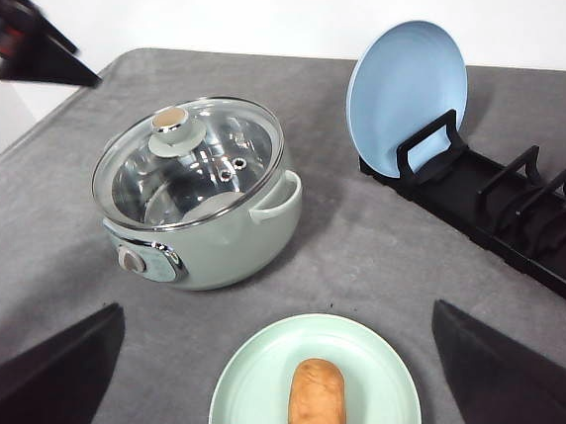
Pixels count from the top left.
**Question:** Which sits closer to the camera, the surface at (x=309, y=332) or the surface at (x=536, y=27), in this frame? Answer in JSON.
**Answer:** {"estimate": "surface at (x=309, y=332)"}

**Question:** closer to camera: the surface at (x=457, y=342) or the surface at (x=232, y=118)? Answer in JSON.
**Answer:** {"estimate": "surface at (x=457, y=342)"}

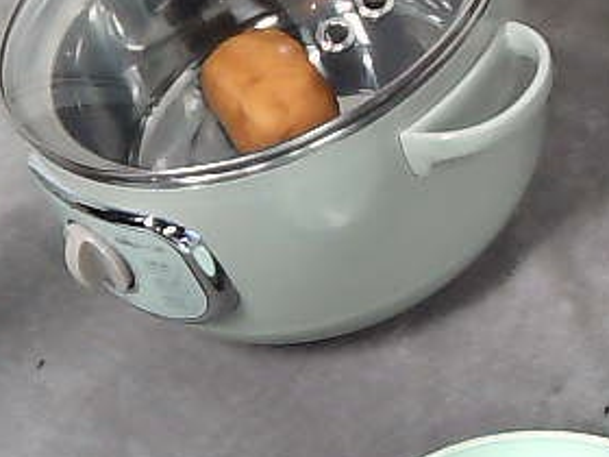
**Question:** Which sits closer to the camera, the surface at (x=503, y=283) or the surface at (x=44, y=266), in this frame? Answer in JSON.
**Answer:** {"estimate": "surface at (x=503, y=283)"}

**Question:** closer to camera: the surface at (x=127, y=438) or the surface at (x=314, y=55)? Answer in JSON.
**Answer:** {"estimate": "surface at (x=127, y=438)"}

